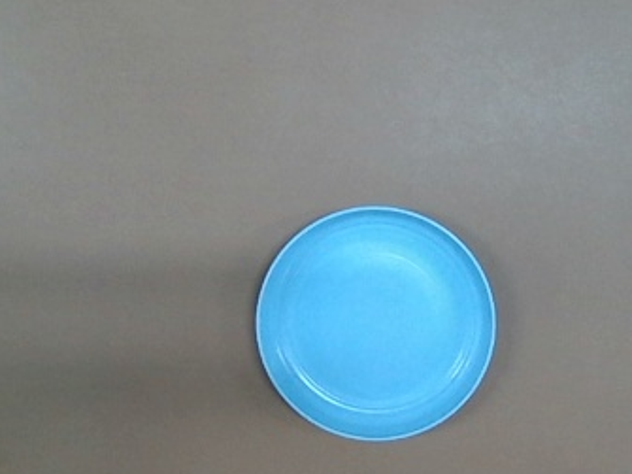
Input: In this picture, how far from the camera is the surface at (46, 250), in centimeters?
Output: 64.3
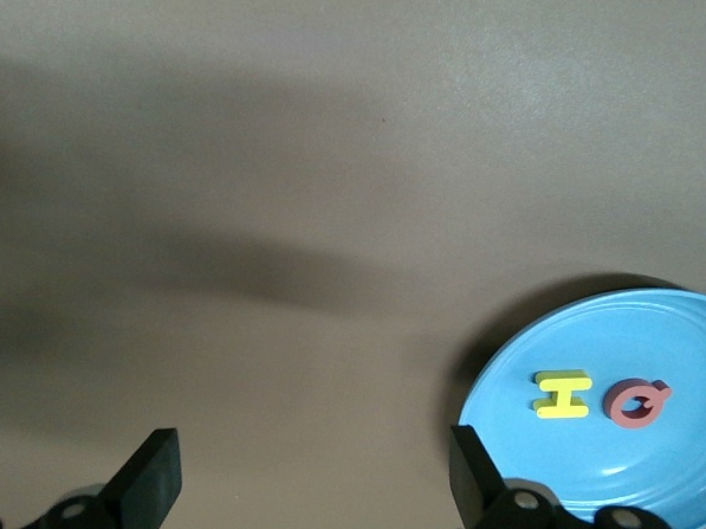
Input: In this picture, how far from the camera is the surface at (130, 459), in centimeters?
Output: 12.4
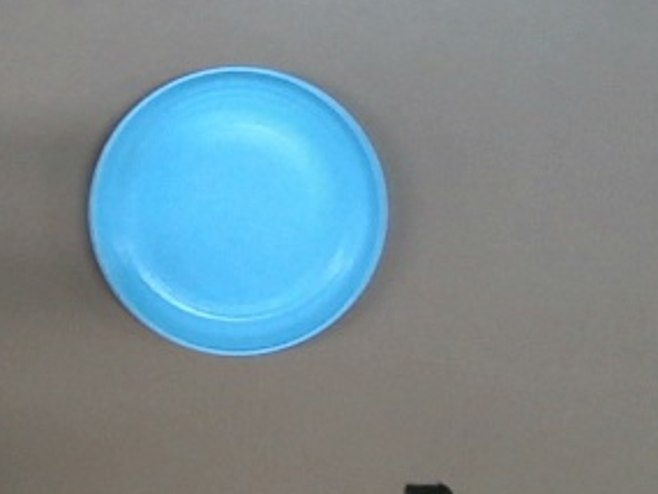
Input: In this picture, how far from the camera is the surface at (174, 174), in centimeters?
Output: 60.4
